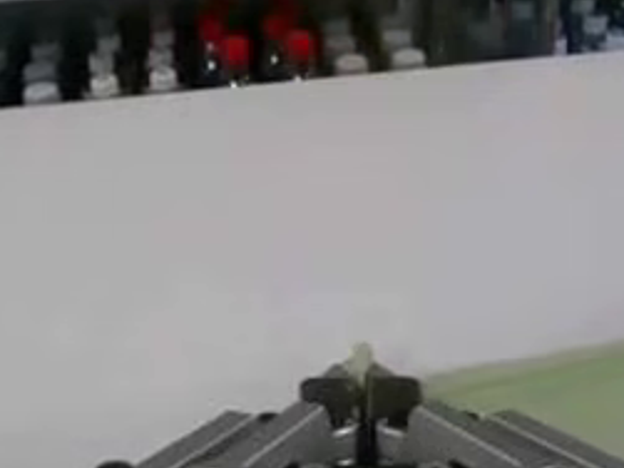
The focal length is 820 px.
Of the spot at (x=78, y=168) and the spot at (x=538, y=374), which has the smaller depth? The spot at (x=538, y=374)
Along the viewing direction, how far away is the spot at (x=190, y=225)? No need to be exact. 30 cm
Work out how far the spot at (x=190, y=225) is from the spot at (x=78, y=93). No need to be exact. 75 cm
